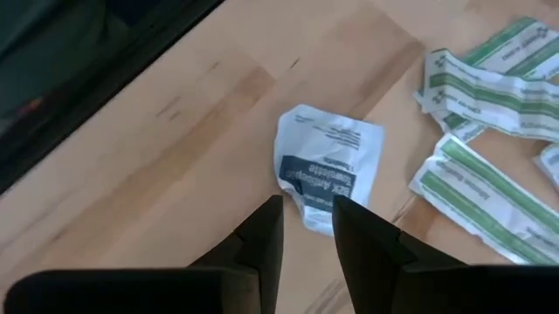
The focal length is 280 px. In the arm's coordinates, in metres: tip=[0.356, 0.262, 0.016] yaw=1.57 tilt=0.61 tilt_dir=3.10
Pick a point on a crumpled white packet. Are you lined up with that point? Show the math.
Crumpled white packet: at (327, 166)
Where the gripper would land if lowered straight down: (307, 208)
Error right in the picture ≈ 0.009 m
Error up in the picture ≈ 0.019 m
Picture right, in the arm's axes = (cos(yaw), sin(yaw)) = (cos(1.57), sin(1.57)) = (0.001, 1.000)
Picture up, in the arm's axes = (-sin(yaw), cos(yaw)) = (-1.000, 0.001)
Move = error right * picture right + error up * picture up = 0.009 * (0.001, 1.000) + 0.019 * (-1.000, 0.001) = (-0.019, 0.009) m
Target = tip + move = (0.356, 0.262) + (-0.019, 0.009) = (0.337, 0.271) m
Distance to move = sqrt((-0.019)^2 + 0.009^2) = 0.021 m
Lined up (within 0.02 m)? 0.021 >= 0.02, so no
